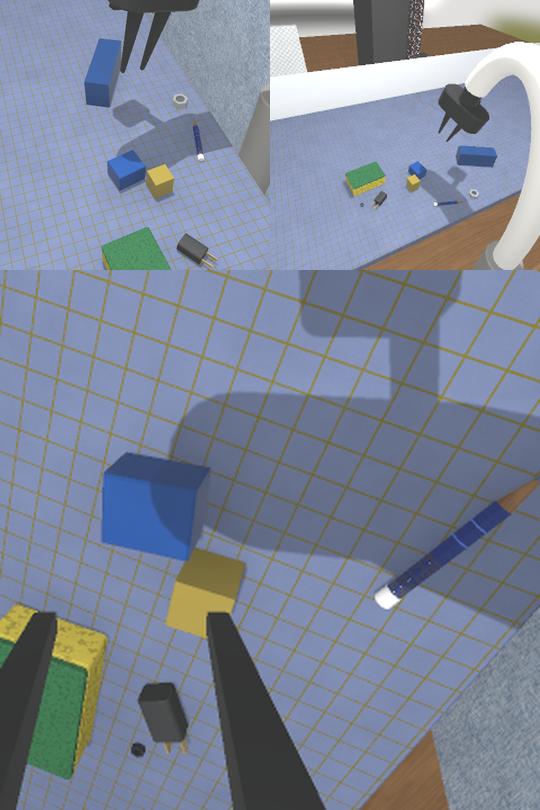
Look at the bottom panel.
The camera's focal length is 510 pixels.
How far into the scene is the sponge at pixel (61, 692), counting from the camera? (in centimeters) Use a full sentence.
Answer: Along the camera's viewing axis, the sponge at pixel (61, 692) is 29.8 centimeters out.
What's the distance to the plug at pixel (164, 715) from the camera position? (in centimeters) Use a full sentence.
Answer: From where the picture was taken, the plug at pixel (164, 715) is about 32.6 centimeters away.
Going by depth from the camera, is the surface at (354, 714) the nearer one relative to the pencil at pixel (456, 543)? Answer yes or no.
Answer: No.
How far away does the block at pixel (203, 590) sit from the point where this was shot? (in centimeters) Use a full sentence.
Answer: The block at pixel (203, 590) lies at roughly 25.5 centimeters from the camera.
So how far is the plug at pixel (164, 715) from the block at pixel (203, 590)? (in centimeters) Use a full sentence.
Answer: Going straight from the plug at pixel (164, 715) to the block at pixel (203, 590) covers 12.1 centimeters.
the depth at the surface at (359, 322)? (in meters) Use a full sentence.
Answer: The depth of the surface at (359, 322) is 0.231 meters.
